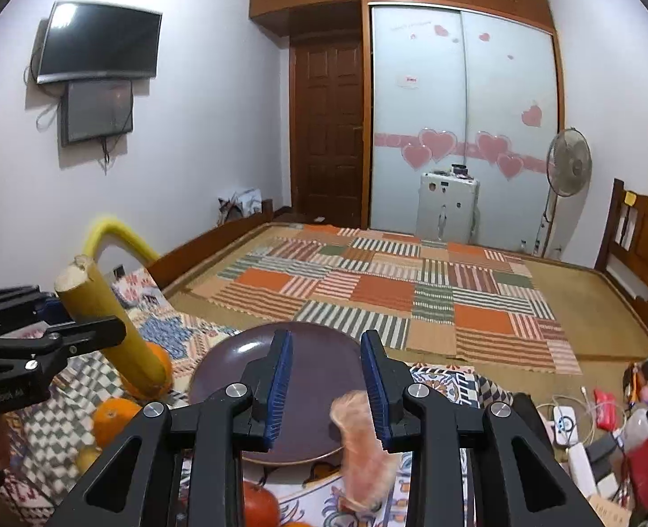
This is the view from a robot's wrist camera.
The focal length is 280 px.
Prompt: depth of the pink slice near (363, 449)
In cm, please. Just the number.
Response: 16.9

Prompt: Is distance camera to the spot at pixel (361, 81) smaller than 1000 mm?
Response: no

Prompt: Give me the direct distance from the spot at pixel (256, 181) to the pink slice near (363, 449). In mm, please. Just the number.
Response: 2498

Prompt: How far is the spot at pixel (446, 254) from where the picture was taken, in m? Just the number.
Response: 1.085

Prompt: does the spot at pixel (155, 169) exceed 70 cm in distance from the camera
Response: yes

